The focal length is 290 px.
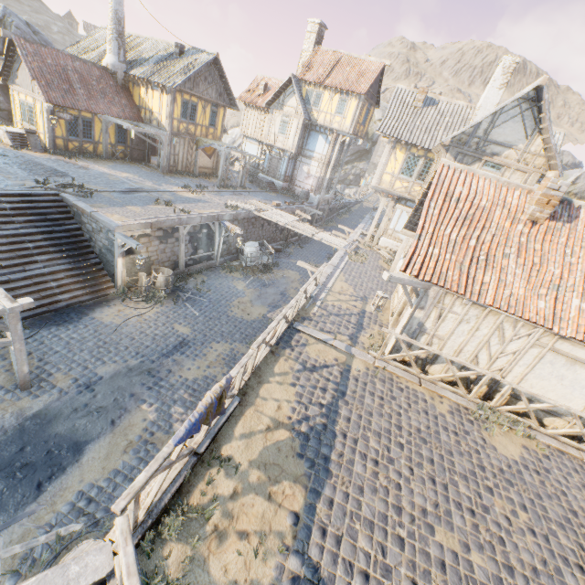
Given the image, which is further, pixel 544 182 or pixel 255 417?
pixel 544 182

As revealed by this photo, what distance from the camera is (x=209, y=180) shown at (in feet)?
84.3

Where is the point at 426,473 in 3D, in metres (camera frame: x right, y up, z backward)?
(2.87, -3.89, -6.27)

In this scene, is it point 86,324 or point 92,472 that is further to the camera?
point 86,324

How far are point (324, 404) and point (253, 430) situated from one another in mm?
1958

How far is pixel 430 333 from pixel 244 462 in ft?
20.7

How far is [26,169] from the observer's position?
15.2m

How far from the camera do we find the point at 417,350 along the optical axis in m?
9.11

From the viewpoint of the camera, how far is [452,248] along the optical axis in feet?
27.6

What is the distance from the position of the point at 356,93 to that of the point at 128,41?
19257 mm

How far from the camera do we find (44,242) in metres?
12.4

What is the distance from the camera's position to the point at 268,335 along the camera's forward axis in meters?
7.51

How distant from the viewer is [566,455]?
8023 millimetres

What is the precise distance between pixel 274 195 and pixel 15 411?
971 inches

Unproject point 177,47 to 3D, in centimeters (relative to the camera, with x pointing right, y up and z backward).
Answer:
(-846, 1802, -2156)

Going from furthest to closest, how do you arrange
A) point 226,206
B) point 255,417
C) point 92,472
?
point 226,206 > point 92,472 > point 255,417

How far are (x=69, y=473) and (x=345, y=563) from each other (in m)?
6.94

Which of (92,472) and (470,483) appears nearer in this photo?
(470,483)

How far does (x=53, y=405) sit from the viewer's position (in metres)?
8.55

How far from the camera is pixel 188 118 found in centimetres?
2284

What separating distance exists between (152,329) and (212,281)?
5.47m

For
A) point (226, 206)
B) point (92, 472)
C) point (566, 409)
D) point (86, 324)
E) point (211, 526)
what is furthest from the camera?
point (226, 206)

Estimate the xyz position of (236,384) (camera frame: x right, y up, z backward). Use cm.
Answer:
(-123, -201, -641)
